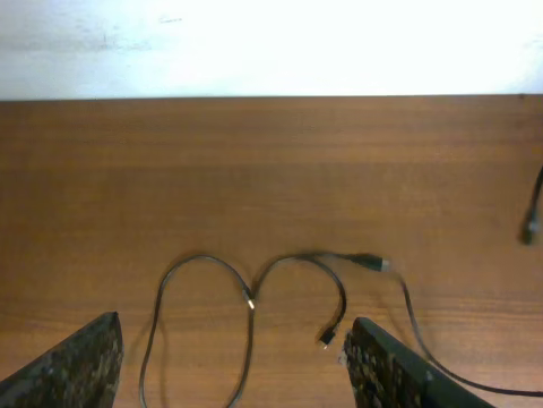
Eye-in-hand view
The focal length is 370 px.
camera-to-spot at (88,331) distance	7.6cm
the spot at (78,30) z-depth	55.0cm
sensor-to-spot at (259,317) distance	54.5cm
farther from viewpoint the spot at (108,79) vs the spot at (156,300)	the spot at (108,79)
